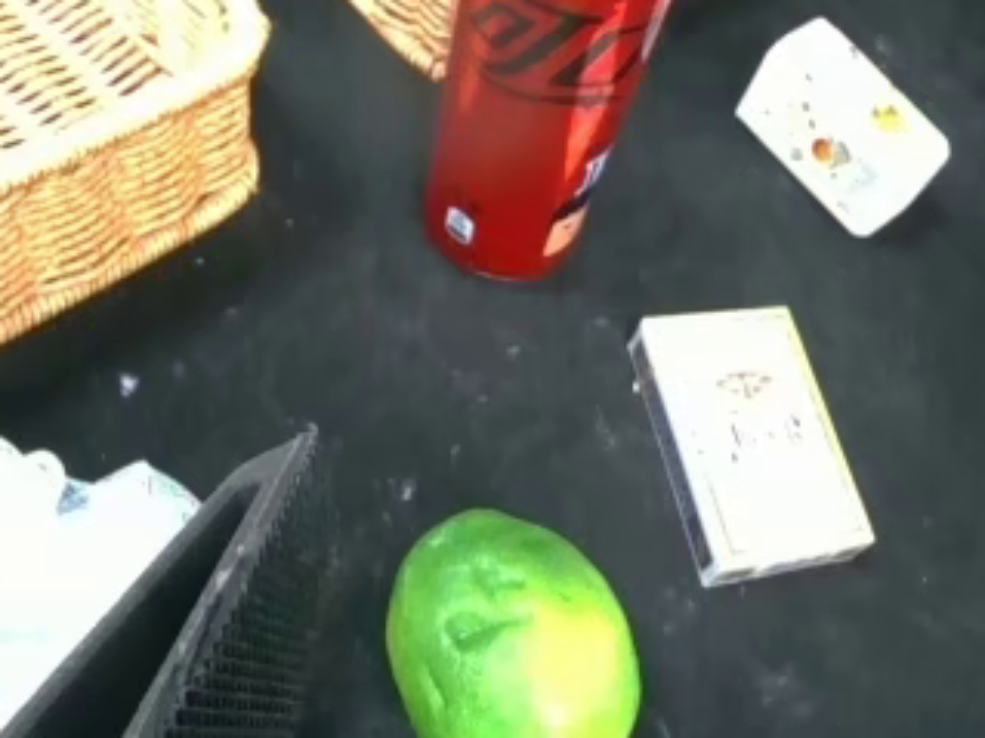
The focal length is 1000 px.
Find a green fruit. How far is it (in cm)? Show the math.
Location: (504, 625)
Opposite edges: (390, 654), (634, 654)
Size in the image = 634 - 390 = 244 px
Real size: about 6.4 cm
Depth = focal length * real size / size in the image = 1000 * 6.4 / 244 = 26.2 cm
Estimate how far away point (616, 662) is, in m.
0.26
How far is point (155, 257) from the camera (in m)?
0.33
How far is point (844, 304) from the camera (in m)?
0.41
